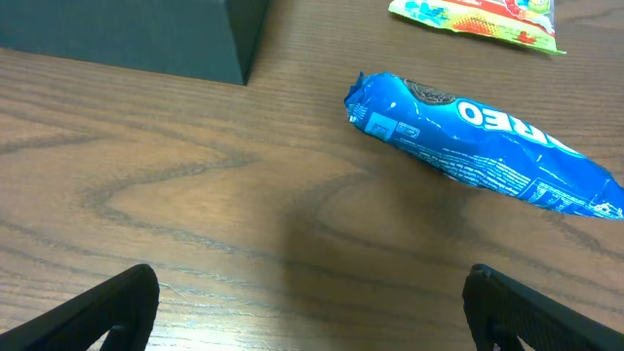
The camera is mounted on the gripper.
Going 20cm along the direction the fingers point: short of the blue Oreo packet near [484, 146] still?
No
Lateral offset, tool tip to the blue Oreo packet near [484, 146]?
10.6cm right
